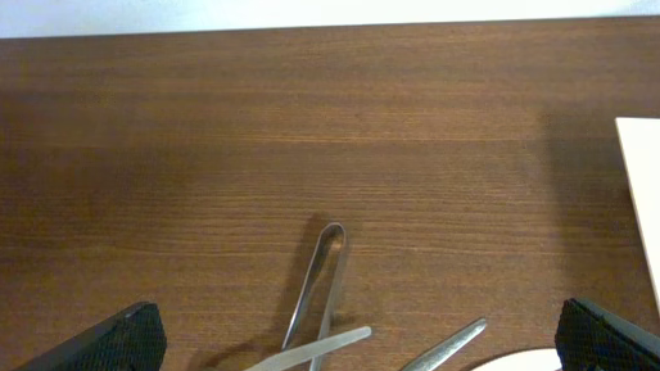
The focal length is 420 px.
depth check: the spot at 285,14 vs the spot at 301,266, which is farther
The spot at 285,14 is further.
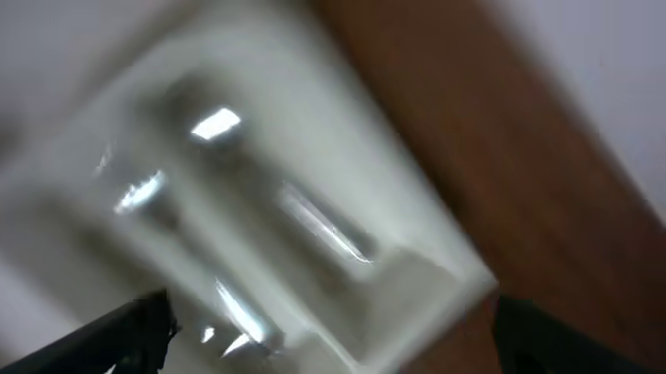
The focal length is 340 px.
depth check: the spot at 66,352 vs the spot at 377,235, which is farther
The spot at 377,235 is further.
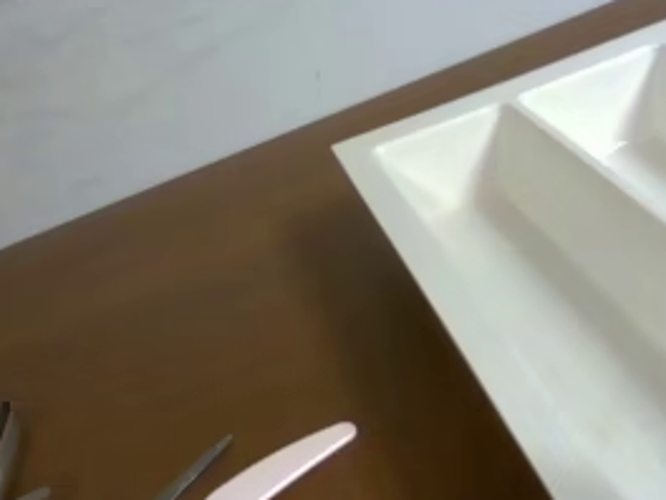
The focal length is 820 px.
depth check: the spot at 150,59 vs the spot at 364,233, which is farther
The spot at 150,59 is further.
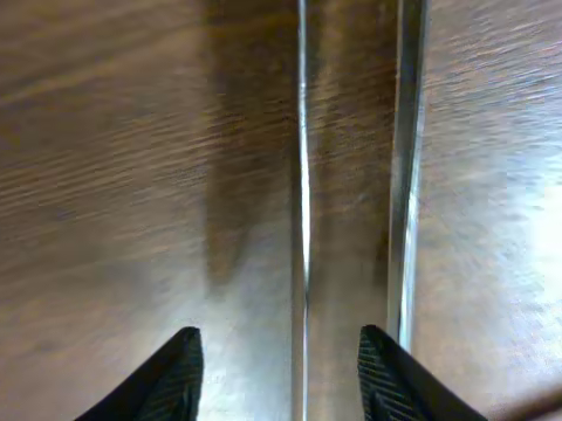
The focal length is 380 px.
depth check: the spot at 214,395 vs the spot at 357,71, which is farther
The spot at 214,395 is further.
